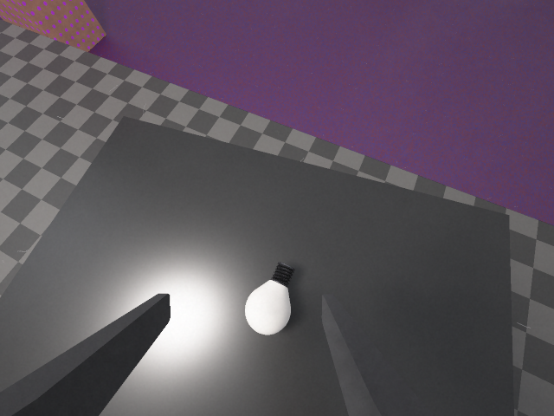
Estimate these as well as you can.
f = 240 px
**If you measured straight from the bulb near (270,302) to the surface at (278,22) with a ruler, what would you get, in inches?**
Best guess: 60.6 inches.

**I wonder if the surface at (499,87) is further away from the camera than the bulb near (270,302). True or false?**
True.

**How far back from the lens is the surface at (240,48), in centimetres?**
I'd say 123.7 centimetres.

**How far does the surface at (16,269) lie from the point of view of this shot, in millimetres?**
About 241 millimetres.

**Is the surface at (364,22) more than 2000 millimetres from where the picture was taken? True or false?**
False.

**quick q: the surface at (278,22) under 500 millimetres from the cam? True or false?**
False.

